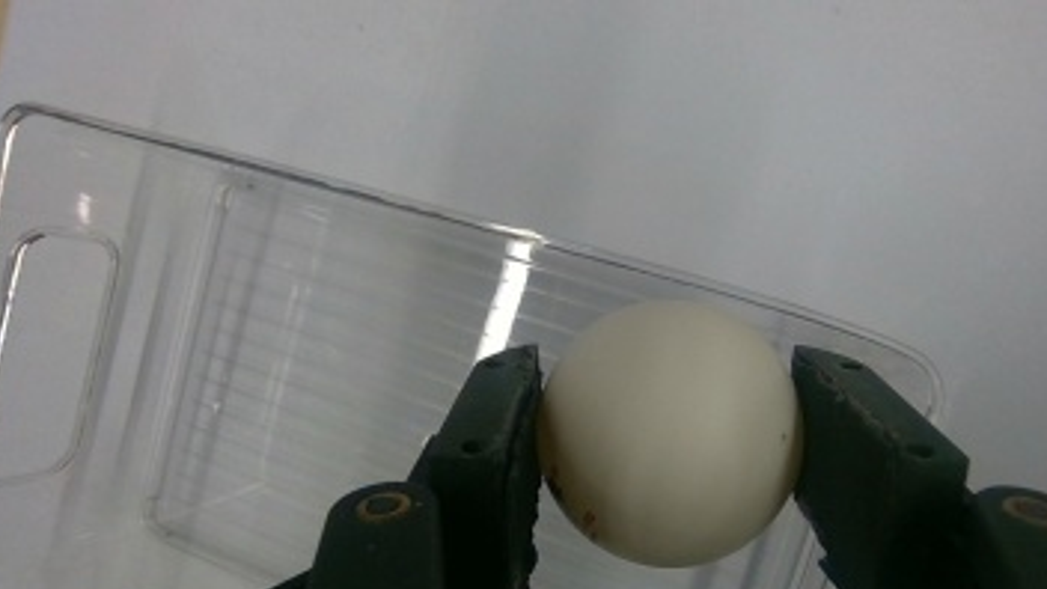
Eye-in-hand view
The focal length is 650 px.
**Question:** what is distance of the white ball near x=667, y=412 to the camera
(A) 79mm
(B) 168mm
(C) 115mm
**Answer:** A

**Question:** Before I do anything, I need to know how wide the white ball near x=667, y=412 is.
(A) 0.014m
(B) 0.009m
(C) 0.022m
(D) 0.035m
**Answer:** D

